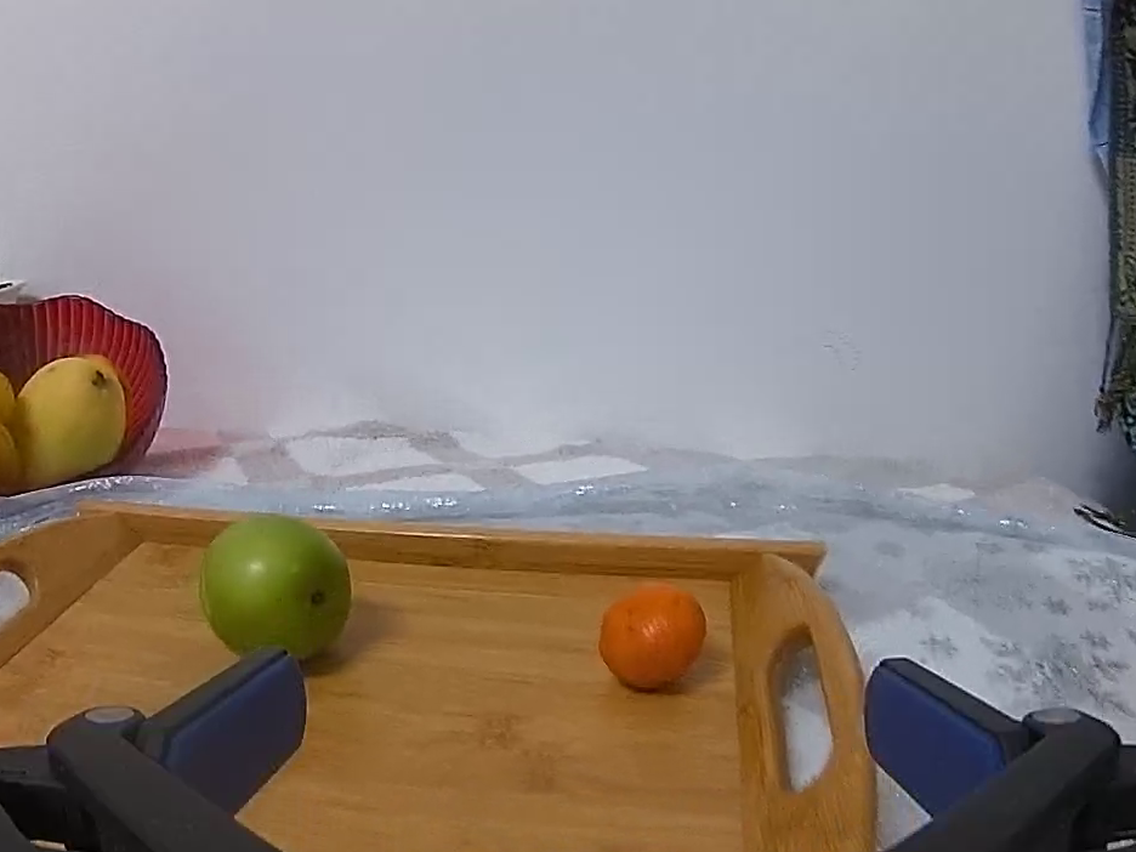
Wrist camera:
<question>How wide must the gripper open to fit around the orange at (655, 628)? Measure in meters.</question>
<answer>About 0.040 m, judging by the image.</answer>
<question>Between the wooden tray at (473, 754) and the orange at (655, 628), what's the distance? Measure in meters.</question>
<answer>They're about 0.078 m apart.</answer>
